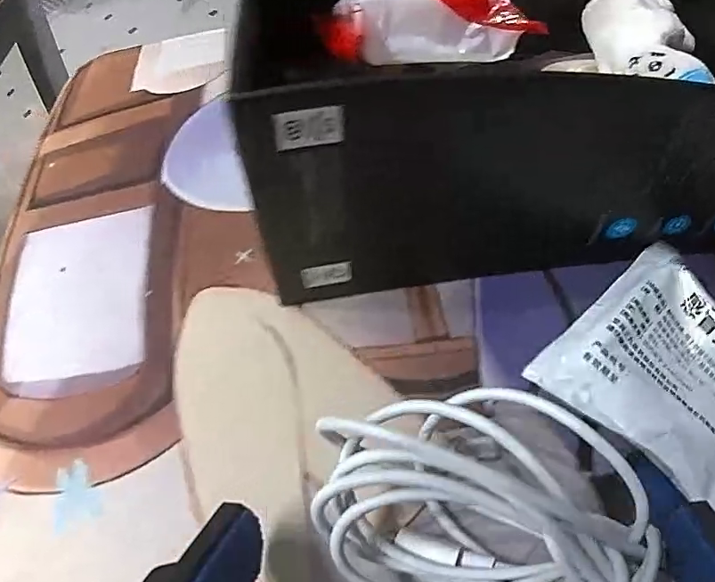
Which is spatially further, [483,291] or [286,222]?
[483,291]

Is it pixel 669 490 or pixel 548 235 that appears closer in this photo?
pixel 669 490

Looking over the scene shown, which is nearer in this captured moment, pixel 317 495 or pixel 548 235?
pixel 317 495

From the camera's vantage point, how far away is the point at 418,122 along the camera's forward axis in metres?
0.108

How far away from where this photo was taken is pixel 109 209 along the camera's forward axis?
0.602 feet

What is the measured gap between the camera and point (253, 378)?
146 millimetres

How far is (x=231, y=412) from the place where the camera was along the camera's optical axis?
0.141 metres

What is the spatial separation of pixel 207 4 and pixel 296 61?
1.184 meters

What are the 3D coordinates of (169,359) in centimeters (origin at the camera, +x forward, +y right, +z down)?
(15.0, -5.4, 1.8)

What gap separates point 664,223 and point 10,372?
21.0 cm

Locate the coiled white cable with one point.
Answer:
(494, 530)

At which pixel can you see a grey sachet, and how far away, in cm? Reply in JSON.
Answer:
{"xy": [637, 333], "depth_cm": 13.3}

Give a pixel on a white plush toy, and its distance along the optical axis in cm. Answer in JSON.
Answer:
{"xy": [637, 32], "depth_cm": 15.9}

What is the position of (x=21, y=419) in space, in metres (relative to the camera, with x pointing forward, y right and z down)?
(0.142, -0.105, 0.034)

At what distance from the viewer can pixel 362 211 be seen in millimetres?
129

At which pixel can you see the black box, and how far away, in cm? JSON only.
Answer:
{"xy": [538, 155], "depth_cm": 11.9}

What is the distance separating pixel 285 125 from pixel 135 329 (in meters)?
0.085

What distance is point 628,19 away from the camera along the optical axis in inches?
6.47

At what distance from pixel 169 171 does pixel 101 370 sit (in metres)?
0.078

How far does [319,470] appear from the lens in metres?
0.131

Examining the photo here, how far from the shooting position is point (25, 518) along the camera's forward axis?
0.126 m

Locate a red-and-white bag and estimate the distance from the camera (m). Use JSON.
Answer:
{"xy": [423, 22], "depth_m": 0.156}
